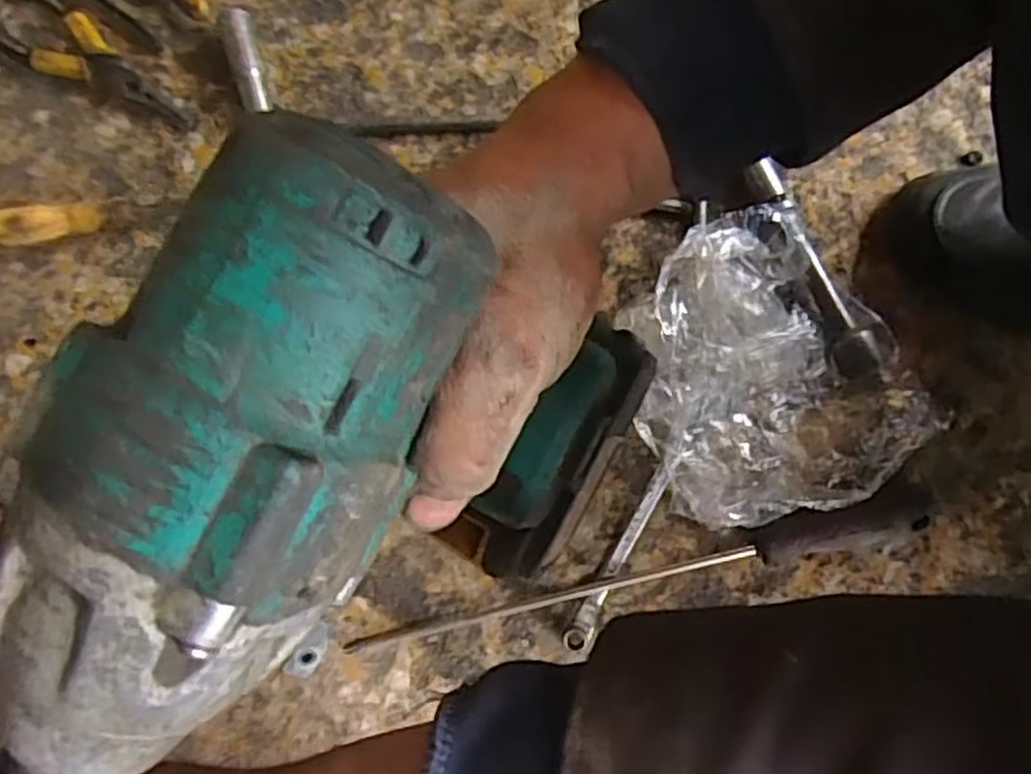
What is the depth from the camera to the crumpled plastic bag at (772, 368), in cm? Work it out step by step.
Edge pixels: (684, 235), (866, 498)
True size parallel to the image plane: about 19.5 cm
Size in the image = sqrt((866 - 684)^2 + (498 - 235)^2) = 320 px
Focal length: about 760 px
Depth = focal length * true size / size in the image = 760 * 19.5 / 320 = 46.3 cm
